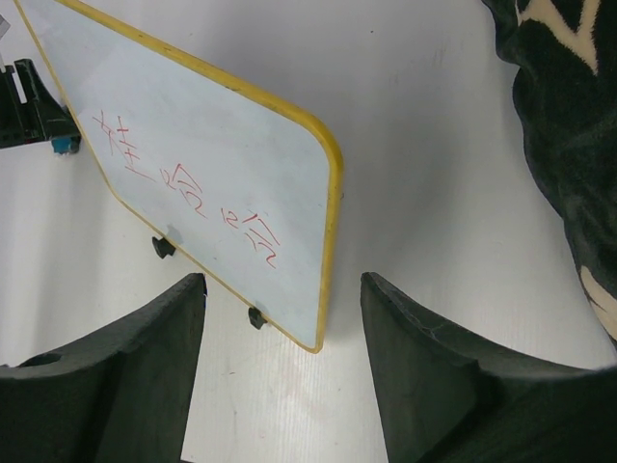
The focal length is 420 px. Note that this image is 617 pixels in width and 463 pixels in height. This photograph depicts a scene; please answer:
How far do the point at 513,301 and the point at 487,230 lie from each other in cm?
7.0

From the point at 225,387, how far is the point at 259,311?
0.369 feet

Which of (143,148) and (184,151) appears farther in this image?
(143,148)

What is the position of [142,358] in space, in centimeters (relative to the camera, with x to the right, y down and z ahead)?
(-3.4, 2.6, 8.2)

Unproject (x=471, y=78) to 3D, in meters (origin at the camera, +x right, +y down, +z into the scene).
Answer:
(0.165, -0.155, 0.432)

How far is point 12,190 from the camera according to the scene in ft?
2.090

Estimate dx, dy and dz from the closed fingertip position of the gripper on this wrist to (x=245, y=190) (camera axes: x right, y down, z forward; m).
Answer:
(-0.035, -0.046, 0.144)

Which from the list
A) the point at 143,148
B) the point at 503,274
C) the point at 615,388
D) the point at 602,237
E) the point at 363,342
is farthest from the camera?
the point at 363,342

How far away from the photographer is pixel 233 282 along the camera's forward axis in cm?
44.0

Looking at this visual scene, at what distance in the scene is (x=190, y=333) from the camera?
12.4cm

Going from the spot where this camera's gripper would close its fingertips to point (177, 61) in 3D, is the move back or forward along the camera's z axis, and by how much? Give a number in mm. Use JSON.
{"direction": "forward", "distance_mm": 94}

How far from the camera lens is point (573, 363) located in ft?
1.238

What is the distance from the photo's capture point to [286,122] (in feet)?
0.708

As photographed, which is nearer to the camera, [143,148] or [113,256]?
[143,148]

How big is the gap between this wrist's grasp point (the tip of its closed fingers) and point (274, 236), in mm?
161

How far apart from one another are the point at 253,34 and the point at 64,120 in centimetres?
27.3

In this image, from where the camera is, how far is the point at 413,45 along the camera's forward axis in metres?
0.455

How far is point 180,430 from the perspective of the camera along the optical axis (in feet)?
0.369

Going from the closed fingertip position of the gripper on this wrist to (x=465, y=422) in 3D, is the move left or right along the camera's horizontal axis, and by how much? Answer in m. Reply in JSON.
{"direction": "right", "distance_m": 0.034}

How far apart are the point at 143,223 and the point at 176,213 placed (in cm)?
15.3

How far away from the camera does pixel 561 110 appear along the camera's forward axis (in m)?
0.256

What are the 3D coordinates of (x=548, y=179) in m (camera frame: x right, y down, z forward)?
(0.182, -0.039, 0.327)

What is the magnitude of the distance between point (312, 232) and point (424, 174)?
0.211 meters

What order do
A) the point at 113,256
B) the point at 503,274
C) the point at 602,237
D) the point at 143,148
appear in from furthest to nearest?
the point at 113,256
the point at 503,274
the point at 143,148
the point at 602,237

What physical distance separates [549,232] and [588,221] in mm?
134

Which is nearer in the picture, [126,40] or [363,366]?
[126,40]

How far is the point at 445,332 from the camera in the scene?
0.306 feet
